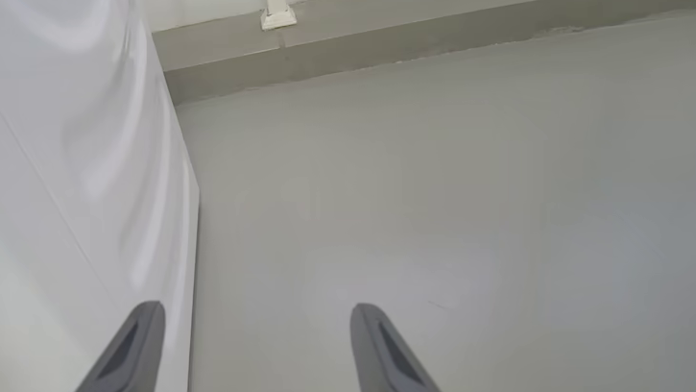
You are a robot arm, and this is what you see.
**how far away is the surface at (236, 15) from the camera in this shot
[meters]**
Estimated at 1.163 meters.

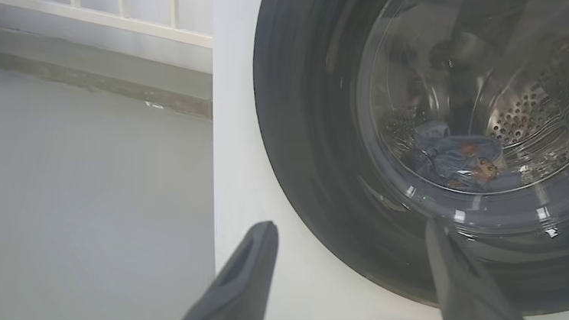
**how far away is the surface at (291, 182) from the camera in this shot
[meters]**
Estimated at 0.405 meters.

